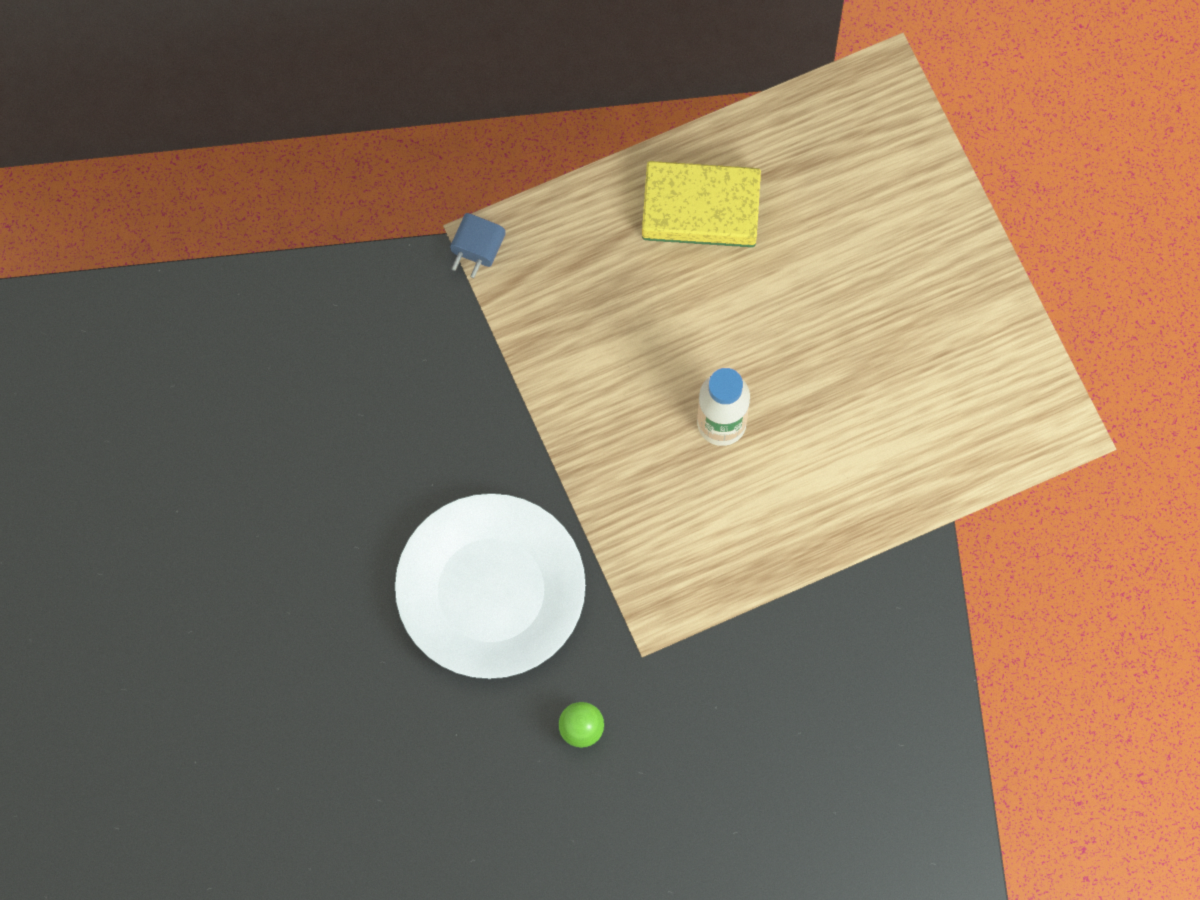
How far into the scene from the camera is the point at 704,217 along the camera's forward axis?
305.4 centimetres

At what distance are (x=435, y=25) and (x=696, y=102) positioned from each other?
0.392 m

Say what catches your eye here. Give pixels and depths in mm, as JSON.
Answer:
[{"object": "charger", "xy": [477, 241], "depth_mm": 3052}, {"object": "plate", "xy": [490, 586], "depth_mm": 2985}]

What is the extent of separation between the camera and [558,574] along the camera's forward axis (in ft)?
9.780

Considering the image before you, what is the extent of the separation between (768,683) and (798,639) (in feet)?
0.159

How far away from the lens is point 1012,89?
3768mm

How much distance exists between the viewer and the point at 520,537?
2994 mm

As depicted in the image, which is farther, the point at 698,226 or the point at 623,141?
the point at 623,141

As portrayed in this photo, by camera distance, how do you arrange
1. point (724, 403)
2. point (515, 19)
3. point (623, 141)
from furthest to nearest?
point (623, 141)
point (515, 19)
point (724, 403)

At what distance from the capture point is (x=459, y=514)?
2.991m

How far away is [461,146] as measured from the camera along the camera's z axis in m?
3.752

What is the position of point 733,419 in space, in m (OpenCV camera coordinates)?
(0.118, -0.027, 2.949)

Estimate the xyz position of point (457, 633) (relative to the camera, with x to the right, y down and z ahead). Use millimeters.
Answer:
(-127, 164, 2972)

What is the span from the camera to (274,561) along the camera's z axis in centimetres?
299.7

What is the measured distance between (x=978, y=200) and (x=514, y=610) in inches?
22.79

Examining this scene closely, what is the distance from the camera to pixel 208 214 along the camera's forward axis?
3730 mm

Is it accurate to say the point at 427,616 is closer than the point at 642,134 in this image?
Yes

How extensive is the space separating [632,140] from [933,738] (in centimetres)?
103.9
